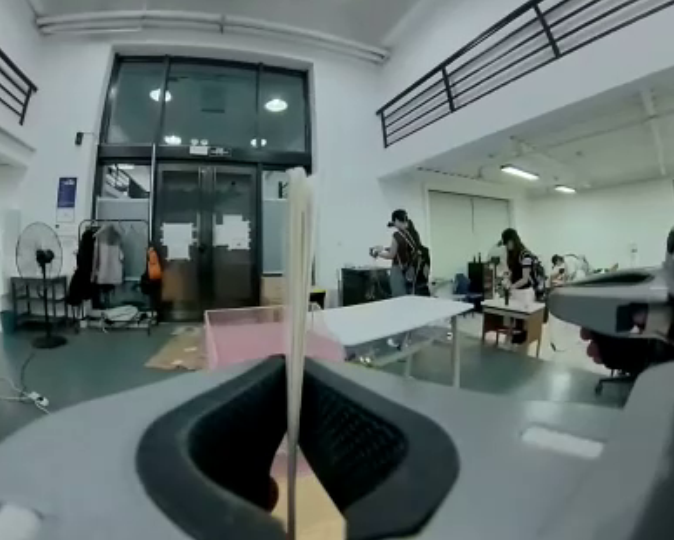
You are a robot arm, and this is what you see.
The depth of the spot at (248, 47) is 10.7 feet.
Measured from the camera, the spot at (276, 53) is 11.5 feet away.
From the spot at (136, 269) to the spot at (401, 9) it is 19.9 feet.
Measured from the camera, the spot at (462, 255) is 19.0 feet away.
From the viewpoint of this photo, the spot at (136, 269) is 10.0 feet away.
The depth of the spot at (401, 9) is 10.7 feet.
